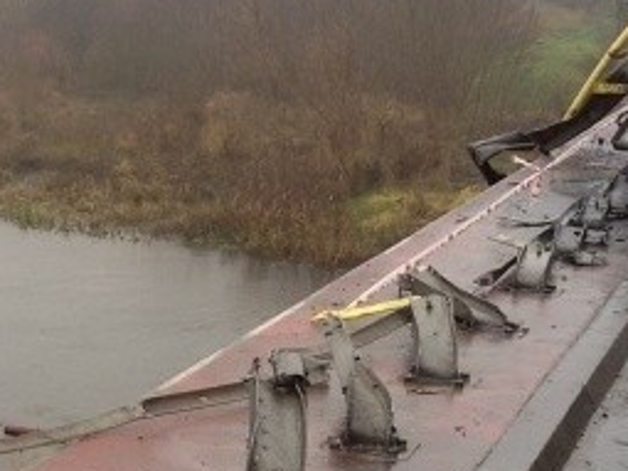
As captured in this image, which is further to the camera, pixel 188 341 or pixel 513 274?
pixel 188 341

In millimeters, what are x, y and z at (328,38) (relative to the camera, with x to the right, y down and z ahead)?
(299, -4341, 38186)

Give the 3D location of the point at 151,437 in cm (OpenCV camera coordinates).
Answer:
(-64, 80, 673)

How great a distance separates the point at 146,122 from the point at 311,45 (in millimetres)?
4047

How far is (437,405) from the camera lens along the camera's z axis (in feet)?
23.5

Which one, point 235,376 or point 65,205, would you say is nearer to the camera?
point 235,376

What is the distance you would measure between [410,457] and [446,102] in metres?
29.7

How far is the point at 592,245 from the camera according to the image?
1026cm

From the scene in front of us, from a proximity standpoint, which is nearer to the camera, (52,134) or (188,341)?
(188,341)

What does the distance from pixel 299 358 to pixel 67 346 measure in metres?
16.5

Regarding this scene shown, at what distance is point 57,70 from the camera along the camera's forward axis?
150 feet

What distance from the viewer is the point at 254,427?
17.4 ft

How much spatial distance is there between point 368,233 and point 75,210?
6.40m

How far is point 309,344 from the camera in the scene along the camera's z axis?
8262mm

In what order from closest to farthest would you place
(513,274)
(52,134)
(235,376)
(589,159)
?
(235,376)
(513,274)
(589,159)
(52,134)

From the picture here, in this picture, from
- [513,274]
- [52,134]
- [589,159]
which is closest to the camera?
[513,274]

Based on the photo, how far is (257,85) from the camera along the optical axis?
3928cm

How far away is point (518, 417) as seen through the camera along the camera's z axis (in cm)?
697

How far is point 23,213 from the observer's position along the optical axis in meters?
31.8

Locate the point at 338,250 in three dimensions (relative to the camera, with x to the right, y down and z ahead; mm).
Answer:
(381, 239, 27700)

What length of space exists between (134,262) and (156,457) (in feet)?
70.3

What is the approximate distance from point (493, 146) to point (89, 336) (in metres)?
9.40

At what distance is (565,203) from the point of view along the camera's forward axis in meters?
11.7
